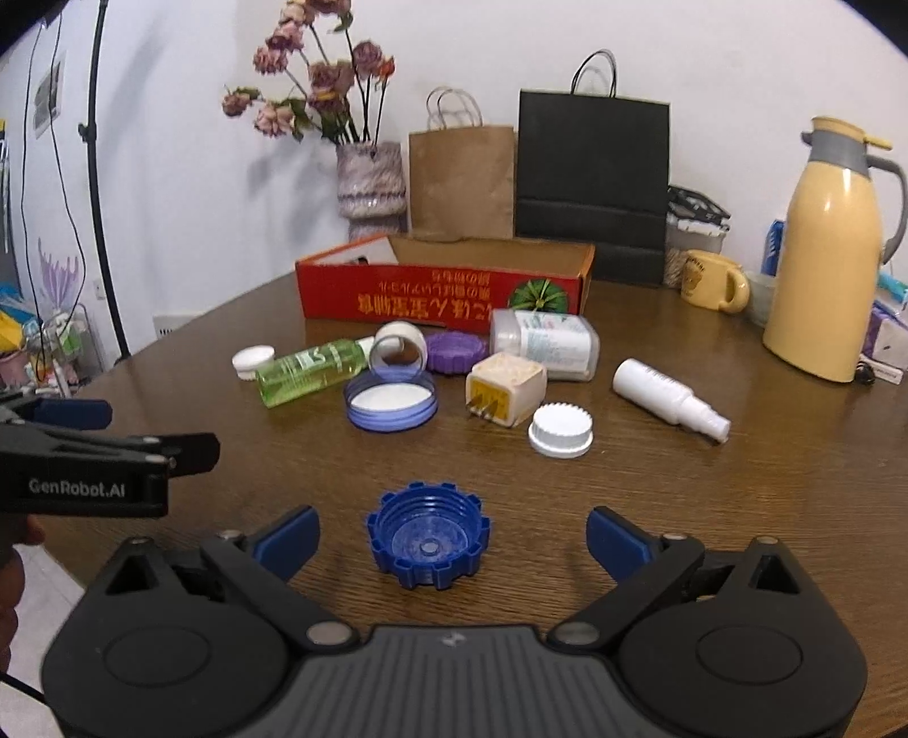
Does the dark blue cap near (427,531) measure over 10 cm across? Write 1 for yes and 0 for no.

0

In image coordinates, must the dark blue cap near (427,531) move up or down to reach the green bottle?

Up

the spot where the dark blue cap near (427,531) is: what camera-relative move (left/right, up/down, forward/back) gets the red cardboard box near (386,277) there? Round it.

Right: 6 cm, down: 19 cm, back: 24 cm

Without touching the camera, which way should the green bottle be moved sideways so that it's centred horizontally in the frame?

Right

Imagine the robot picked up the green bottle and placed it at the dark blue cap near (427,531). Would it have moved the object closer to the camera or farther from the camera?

Closer

